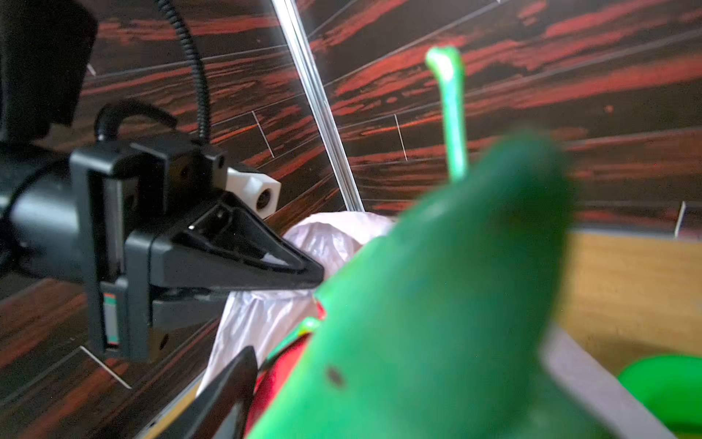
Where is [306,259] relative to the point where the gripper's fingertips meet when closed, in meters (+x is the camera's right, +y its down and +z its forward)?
(-0.031, -0.026, 0.057)

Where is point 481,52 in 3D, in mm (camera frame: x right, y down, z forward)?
(210, -263, 422)

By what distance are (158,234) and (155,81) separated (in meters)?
0.51

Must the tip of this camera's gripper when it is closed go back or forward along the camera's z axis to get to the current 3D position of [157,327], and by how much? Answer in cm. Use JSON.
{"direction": "forward", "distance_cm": 2.2}

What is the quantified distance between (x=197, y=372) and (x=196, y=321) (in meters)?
0.55

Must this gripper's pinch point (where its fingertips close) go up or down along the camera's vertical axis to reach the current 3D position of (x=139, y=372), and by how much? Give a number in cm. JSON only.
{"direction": "down", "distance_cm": 21.9}

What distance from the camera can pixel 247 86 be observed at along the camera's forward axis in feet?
1.88

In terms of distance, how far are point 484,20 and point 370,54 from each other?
9.33 inches

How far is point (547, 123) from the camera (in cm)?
41.7

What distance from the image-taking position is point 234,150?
0.56 m

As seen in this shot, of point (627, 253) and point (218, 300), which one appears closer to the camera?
point (218, 300)

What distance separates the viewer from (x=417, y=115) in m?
0.55

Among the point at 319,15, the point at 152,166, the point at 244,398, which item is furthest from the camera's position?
the point at 319,15

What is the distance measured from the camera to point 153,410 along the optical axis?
0.47 m

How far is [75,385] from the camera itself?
39.5 centimetres

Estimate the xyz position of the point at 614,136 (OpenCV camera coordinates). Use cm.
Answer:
(39.4, -11.5, 37.7)

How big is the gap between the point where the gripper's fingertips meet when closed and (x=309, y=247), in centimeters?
8.3

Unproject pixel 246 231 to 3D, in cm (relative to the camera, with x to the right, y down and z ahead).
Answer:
(-7.0, 0.8, 15.3)

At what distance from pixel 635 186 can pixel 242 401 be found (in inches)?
22.99

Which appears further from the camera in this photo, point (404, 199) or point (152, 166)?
point (404, 199)

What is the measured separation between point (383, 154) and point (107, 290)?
0.62 meters

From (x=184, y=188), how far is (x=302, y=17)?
664 millimetres

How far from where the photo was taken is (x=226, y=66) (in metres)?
0.54

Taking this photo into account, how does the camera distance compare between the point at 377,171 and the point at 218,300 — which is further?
the point at 377,171

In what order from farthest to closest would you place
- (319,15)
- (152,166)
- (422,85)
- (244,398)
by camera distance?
(319,15), (422,85), (152,166), (244,398)

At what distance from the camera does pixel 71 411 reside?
39.3cm

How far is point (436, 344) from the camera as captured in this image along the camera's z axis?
0.251ft
